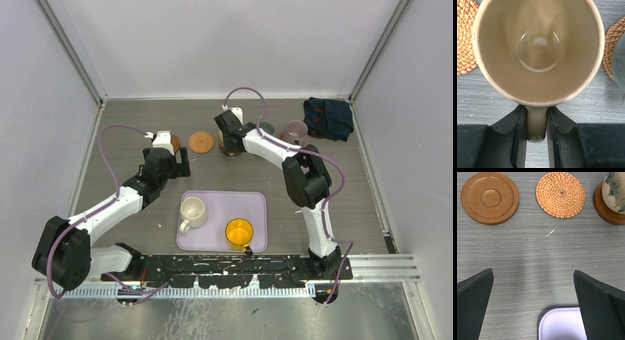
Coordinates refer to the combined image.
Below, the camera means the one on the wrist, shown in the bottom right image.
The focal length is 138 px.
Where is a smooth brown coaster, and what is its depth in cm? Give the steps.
Position in the image: (489, 197)
Endpoints: (461, 198), (519, 198)
Size in pixels = 519 - 461 = 58 px
Real size ≈ 10.9 cm
Depth = focal length · real size / size in pixels = 138 · 10.9 / 58 = 25.9 cm
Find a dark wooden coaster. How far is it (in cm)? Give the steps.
Position in the image: (608, 210)
Endpoints: (595, 189), (619, 225)
Size in pixels = √((619 - 595)² + (225 - 189)²) = 43 px
Real size ≈ 9.3 cm
Depth = focal length · real size / size in pixels = 138 · 9.3 / 43 = 29.8 cm
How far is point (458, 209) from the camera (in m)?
0.260
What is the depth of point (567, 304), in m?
0.255
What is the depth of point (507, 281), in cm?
24.9
